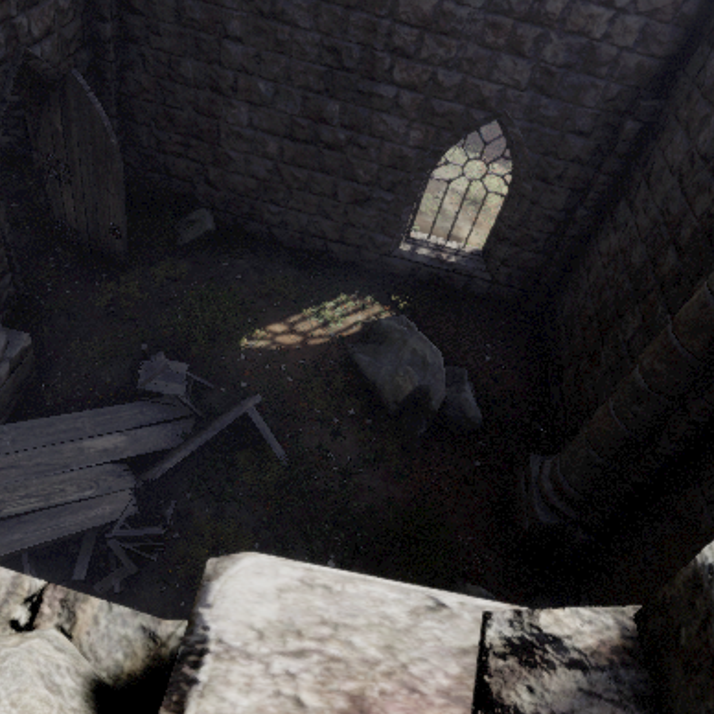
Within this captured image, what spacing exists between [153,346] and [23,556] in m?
3.48

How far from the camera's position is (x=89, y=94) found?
779 cm

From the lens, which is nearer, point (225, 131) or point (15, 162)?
point (225, 131)

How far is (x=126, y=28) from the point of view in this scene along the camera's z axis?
8707 mm

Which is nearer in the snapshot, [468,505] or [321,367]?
[468,505]

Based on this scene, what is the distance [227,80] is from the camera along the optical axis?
913 cm

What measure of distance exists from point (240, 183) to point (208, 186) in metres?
0.64

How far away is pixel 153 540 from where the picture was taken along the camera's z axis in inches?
302

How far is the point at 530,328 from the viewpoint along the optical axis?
11777mm

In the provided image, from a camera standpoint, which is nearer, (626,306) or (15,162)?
(626,306)

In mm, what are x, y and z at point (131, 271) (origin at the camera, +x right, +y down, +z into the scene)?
(-3927, -1543, 10166)

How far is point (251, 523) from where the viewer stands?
8002mm

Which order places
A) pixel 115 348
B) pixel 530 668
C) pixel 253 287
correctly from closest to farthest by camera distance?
1. pixel 530 668
2. pixel 115 348
3. pixel 253 287

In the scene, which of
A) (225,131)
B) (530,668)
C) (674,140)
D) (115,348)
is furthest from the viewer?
(225,131)

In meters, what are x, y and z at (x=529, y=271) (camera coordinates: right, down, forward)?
(3.33, -1.71, 11.23)

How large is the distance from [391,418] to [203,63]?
6447 mm

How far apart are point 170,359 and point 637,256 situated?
715cm

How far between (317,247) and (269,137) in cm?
242

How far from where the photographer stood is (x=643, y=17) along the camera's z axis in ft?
25.3

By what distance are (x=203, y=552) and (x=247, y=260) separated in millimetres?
5500

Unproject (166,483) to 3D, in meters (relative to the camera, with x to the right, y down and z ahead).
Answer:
(-2.51, 1.60, 8.11)

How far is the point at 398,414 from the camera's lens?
9.40 metres

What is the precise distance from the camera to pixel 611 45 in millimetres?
8036
